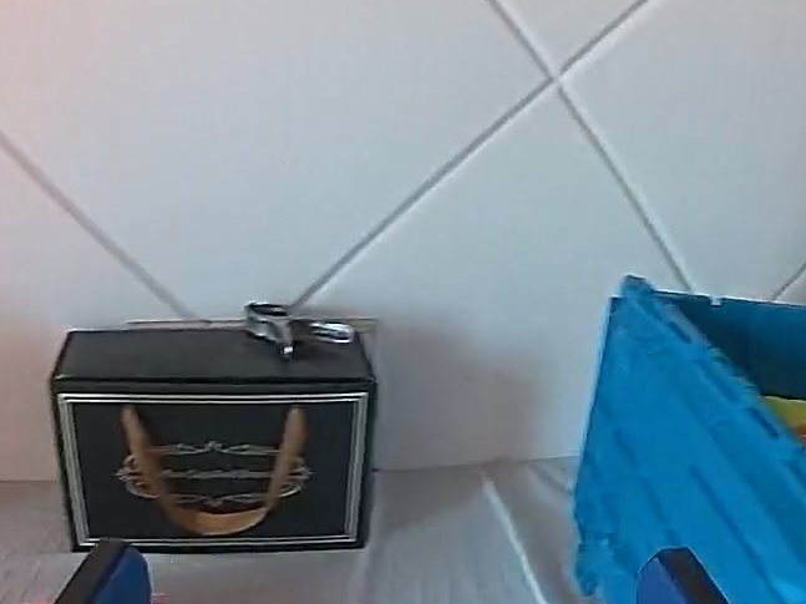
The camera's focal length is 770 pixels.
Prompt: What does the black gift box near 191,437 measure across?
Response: 28.3 cm

